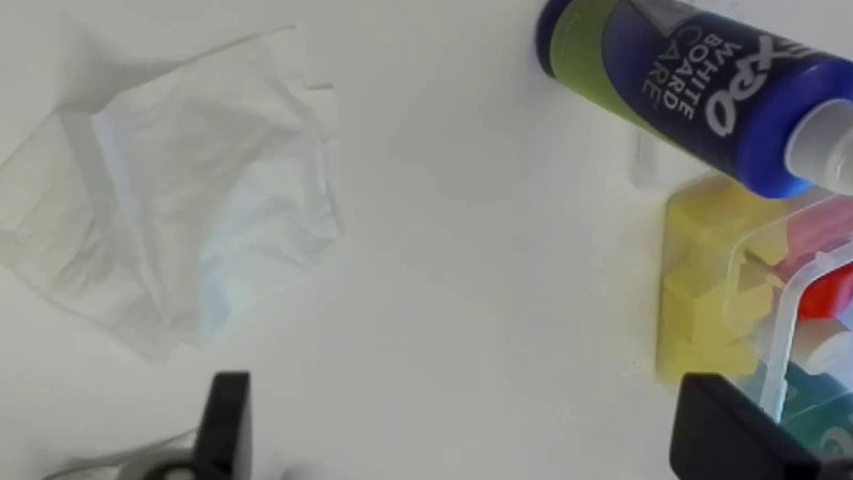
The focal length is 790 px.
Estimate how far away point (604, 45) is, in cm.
33.4
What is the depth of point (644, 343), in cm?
53.1
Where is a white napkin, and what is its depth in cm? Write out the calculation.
Position in the image: (152, 210)
Opposite edges: (14, 270), (333, 150)
Apparent span = sqrt((333 - 14)**2 + (270 - 150)**2) = 341 px
Real span ~ 15.7 cm
Depth = focal length * real span / apparent span = 790 * 15.7 / 341 = 36.4 cm
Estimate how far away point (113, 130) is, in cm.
33.3
